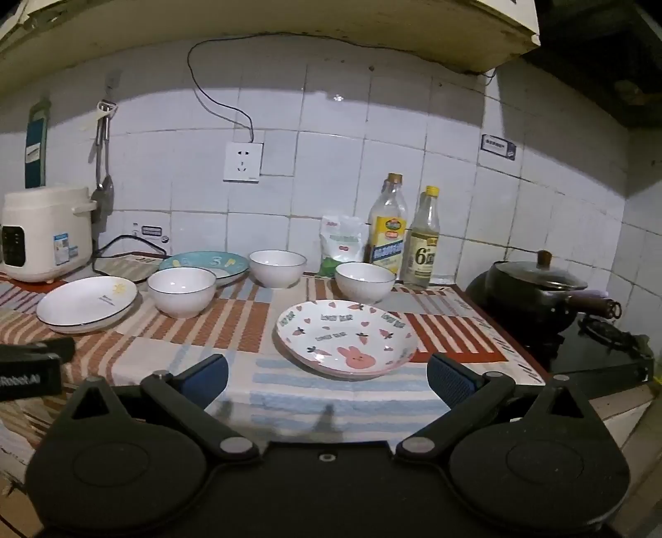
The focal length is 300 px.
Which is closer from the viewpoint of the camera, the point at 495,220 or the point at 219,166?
the point at 219,166

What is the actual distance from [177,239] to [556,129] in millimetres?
1123

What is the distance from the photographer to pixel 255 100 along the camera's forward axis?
0.60 meters

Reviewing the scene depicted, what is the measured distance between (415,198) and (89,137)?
2.915 feet

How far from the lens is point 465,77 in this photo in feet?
1.95

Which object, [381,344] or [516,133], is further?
[516,133]

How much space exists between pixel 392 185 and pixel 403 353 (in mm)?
412

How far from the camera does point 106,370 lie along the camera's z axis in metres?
0.32

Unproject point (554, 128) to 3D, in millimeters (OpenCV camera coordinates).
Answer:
(679, -473, 637)

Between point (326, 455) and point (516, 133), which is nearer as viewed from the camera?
point (326, 455)

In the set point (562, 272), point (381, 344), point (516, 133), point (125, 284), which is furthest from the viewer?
point (516, 133)

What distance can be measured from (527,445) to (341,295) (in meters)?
0.58

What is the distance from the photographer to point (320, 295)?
0.61m

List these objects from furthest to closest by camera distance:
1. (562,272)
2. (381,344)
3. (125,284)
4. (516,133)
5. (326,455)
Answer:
(516,133) > (562,272) > (125,284) > (381,344) > (326,455)

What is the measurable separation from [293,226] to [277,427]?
489mm

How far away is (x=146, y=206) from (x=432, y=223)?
0.71m

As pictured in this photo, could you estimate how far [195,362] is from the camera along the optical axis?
0.36m

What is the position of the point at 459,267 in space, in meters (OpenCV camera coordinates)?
(0.360, -0.053, 0.780)

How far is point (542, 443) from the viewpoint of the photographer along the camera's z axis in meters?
0.05

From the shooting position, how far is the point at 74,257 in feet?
1.75

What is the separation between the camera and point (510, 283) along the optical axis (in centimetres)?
58.6

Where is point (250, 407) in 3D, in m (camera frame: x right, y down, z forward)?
(-0.089, 0.141, 0.335)

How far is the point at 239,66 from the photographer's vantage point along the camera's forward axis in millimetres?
564
